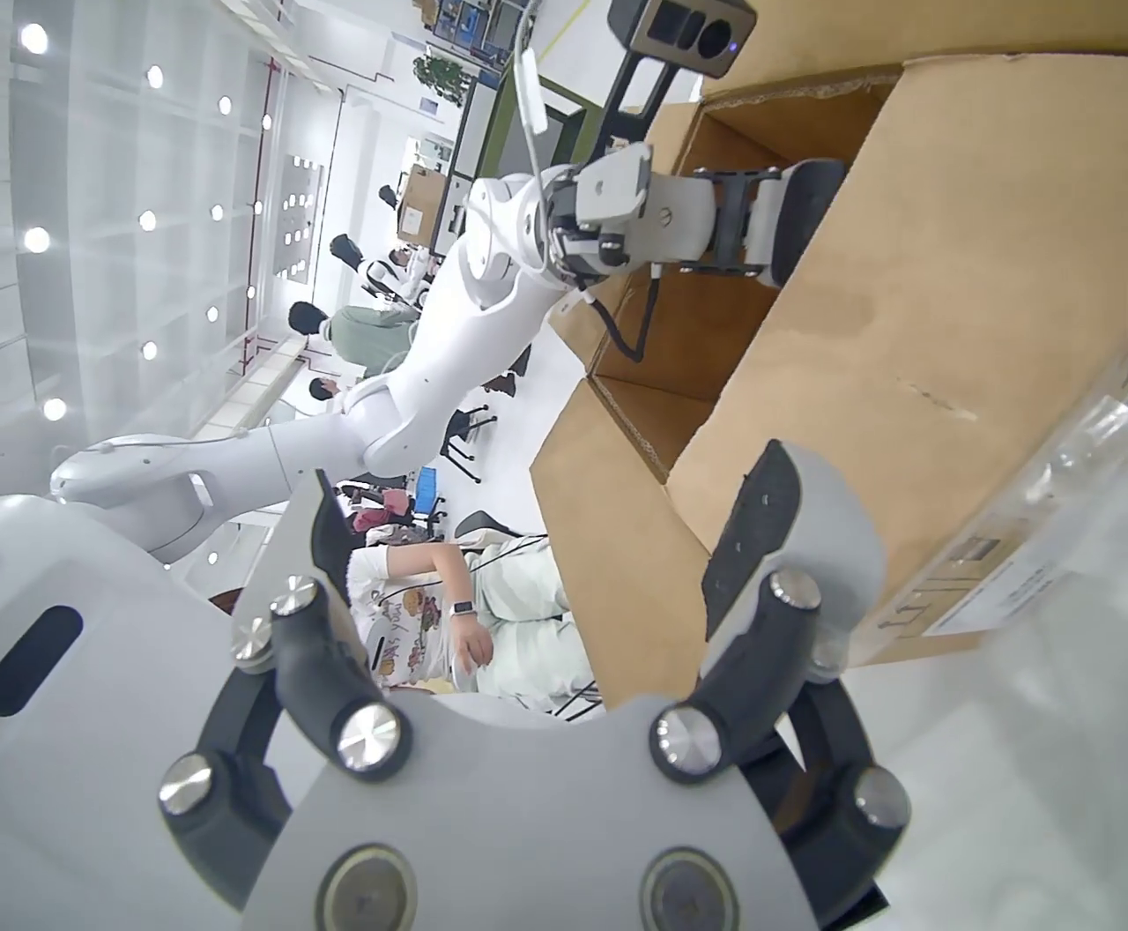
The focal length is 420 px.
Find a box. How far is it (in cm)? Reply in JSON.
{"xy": [420, 202], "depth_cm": 190.4}
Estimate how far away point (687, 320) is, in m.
0.390
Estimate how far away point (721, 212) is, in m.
0.209
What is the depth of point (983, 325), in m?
0.122
